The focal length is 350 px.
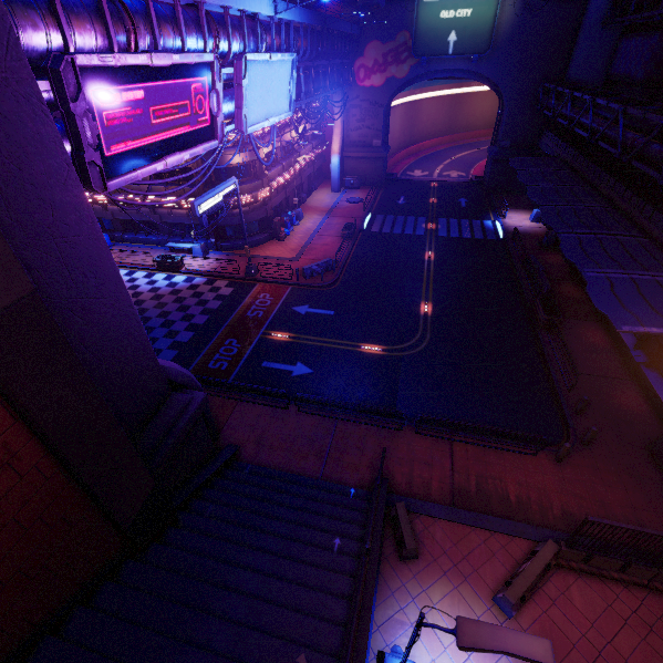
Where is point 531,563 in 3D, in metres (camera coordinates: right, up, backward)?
(6.02, -6.99, -10.89)

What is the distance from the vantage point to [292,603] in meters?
8.73

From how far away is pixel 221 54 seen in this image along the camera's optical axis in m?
14.8

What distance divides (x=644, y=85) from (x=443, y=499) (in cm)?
3562

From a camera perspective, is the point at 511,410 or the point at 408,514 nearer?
the point at 408,514

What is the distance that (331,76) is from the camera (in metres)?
32.2

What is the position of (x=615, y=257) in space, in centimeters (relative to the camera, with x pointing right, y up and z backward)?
(1275, 334, -1603)

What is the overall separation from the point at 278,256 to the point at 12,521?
25553mm

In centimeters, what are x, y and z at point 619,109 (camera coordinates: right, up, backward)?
(1547, 1199, -1908)

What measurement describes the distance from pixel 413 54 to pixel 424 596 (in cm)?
4463

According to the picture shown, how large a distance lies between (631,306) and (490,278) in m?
13.7

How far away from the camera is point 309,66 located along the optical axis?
28.2 metres

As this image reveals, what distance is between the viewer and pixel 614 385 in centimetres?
1759

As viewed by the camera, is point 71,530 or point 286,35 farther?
point 286,35

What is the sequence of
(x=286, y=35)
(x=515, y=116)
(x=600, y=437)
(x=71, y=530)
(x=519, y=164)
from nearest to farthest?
(x=71, y=530) < (x=600, y=437) < (x=286, y=35) < (x=519, y=164) < (x=515, y=116)

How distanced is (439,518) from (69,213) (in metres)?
14.3

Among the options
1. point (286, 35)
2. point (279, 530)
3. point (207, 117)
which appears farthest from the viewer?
point (286, 35)

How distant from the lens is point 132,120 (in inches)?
394

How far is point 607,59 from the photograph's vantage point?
3157 cm

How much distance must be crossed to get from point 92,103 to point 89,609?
466 inches

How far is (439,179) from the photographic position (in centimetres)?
4680

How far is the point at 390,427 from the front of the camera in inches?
625
